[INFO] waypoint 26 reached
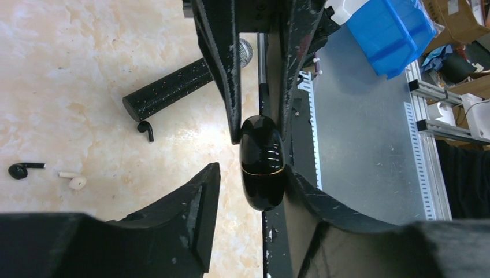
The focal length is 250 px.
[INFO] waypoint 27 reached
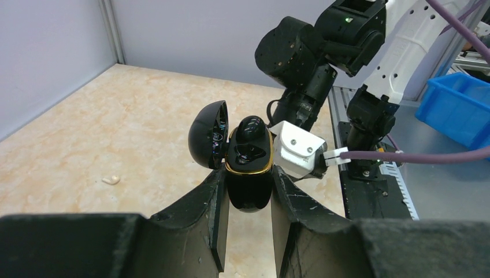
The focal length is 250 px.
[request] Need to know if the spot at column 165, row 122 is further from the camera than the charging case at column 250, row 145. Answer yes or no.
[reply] yes
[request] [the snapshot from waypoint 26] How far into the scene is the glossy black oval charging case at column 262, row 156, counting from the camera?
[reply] I'd estimate 12.1 centimetres.
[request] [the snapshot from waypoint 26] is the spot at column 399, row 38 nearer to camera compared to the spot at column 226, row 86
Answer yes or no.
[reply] no
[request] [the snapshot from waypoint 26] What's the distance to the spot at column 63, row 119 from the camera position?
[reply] The depth is 31.3 centimetres.
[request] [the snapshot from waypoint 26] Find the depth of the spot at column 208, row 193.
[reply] I'd say 11.6 centimetres.
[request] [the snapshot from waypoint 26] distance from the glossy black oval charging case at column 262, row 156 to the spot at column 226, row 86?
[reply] I'd say 4.1 centimetres.
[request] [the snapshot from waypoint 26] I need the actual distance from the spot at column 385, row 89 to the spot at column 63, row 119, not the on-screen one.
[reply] About 71.8 centimetres, straight-line.
